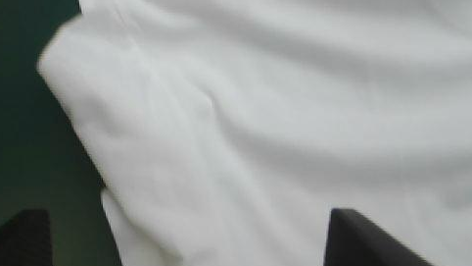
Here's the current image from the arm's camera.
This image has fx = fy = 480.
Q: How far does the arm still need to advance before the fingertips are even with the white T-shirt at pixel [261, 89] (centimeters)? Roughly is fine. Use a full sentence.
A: Moving straight along its axis, the tool tip reaches the level of the white T-shirt at pixel [261, 89] after 17 centimeters.
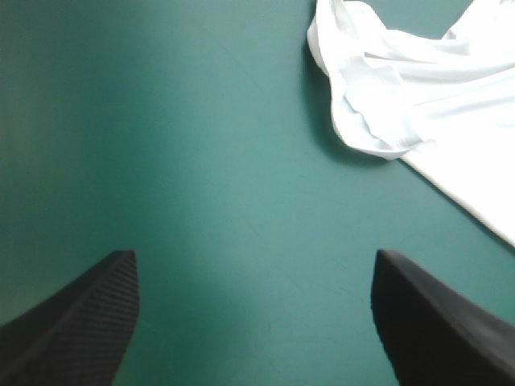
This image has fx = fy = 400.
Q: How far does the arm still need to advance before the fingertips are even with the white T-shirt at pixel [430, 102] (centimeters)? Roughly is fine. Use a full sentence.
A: Moving straight along its axis, the tool tip reaches the level of the white T-shirt at pixel [430, 102] after 30 centimeters.
